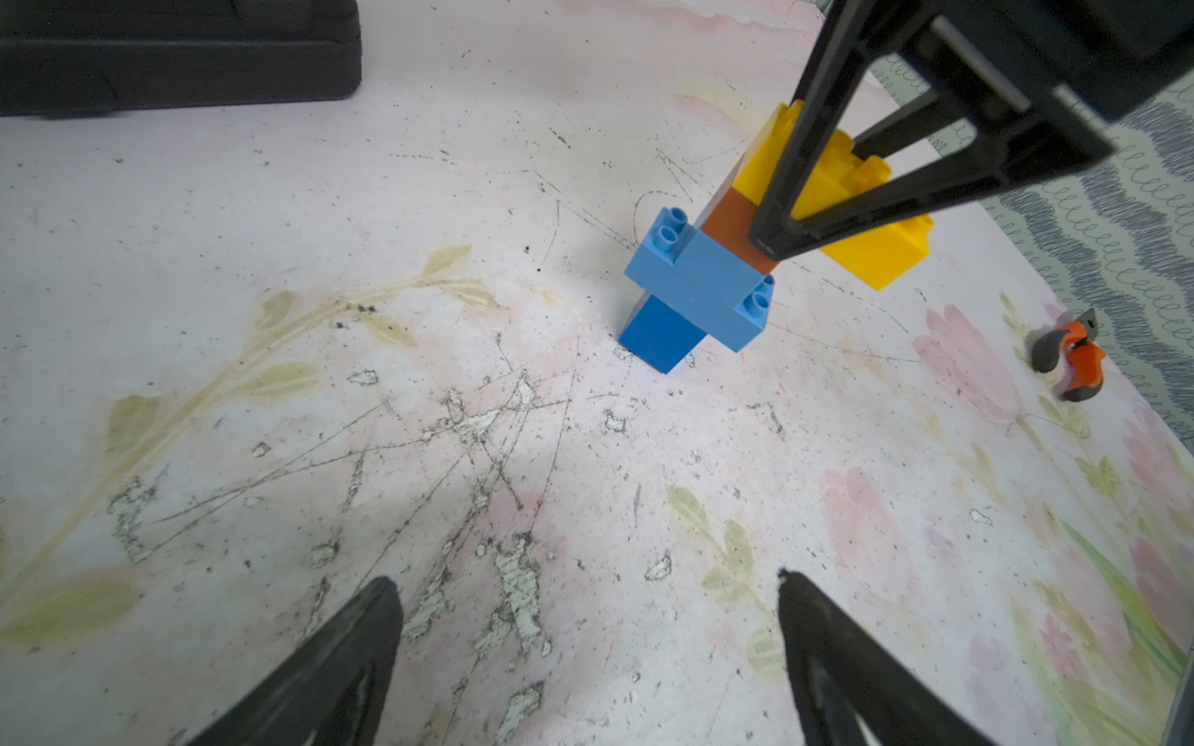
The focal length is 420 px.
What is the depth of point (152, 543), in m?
0.13
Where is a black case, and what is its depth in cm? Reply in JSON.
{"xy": [175, 59], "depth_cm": 17.4}
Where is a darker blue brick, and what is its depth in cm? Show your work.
Location: (658, 333)
Endpoints: (632, 317), (686, 354)
Apparent size = sqrt((686 - 632)^2 + (354 - 317)^2) = 65 px
Physical size ≈ 3.2 cm
Distance = focal length * physical size / apparent size = 420 * 3.2 / 65 = 20.7 cm
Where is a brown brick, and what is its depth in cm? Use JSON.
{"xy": [728, 226], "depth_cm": 15.5}
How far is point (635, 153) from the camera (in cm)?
30.2
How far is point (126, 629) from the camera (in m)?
0.12
